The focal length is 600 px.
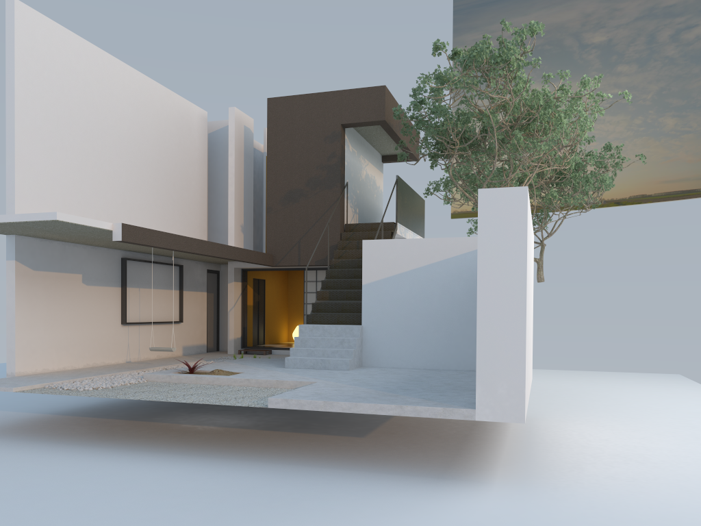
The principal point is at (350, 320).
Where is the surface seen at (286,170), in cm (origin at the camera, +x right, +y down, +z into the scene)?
(-142, -332, 1344)

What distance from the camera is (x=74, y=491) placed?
19.1ft

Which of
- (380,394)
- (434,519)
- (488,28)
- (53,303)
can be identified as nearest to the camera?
(434,519)

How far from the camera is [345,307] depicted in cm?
1126

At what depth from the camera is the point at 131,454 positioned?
7292 mm

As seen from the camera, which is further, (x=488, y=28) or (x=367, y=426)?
(x=488, y=28)

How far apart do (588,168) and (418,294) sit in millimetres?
14714

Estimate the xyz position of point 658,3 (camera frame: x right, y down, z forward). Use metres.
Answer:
(10.46, -10.77, 20.54)

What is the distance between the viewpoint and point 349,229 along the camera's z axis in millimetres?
13280

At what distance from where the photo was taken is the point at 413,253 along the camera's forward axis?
411 inches

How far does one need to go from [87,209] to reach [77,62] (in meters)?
2.52

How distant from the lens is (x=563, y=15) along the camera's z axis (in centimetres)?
2246

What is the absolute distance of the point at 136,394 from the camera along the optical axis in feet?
25.9

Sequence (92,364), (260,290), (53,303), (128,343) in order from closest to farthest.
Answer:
(53,303), (92,364), (128,343), (260,290)

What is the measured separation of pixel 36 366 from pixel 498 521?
25.9 ft

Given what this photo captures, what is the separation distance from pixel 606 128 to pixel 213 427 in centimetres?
1892

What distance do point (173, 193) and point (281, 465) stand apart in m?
8.40

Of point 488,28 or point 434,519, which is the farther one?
point 488,28

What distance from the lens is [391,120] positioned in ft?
43.4

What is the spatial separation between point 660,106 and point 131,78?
1733 centimetres

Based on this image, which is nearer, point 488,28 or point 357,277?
point 357,277

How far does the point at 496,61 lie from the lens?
9.42 meters

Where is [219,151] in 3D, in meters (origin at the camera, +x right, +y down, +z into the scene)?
(-3.30, -4.26, 15.22)
